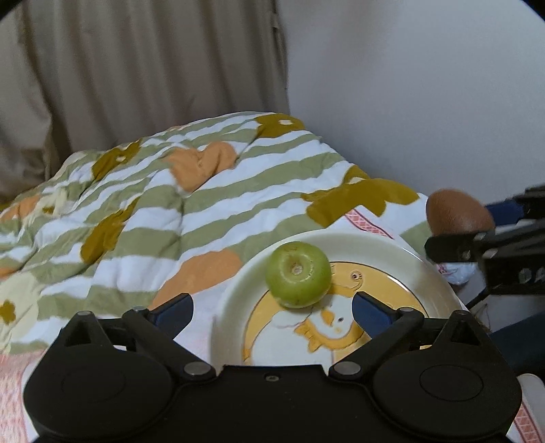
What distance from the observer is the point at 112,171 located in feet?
2.535

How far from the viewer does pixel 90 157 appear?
83.3 centimetres

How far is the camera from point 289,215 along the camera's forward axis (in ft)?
1.588

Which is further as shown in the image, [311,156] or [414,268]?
[311,156]

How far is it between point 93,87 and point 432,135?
1.313 metres

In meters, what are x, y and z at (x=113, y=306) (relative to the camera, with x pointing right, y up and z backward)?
(-0.288, -0.124, -0.385)

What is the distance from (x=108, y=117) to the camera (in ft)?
2.996

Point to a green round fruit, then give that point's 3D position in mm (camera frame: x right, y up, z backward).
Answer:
(298, 273), at (20, -26, -185)

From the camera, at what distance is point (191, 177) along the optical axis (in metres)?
0.660

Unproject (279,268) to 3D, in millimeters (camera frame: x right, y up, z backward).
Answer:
(6, -23, -189)

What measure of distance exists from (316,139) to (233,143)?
0.266 metres

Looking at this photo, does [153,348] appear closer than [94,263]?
Yes

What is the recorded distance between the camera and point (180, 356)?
0.221 feet

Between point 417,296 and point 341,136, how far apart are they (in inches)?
32.92

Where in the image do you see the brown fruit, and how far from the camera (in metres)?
[456,211], 0.131 metres

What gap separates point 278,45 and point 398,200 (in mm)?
949

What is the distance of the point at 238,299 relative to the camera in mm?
197

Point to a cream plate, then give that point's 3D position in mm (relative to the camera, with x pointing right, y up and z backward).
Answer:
(375, 245), at (95, -7, -222)

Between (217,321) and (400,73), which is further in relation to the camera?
(400,73)

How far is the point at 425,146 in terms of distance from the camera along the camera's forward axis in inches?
22.81
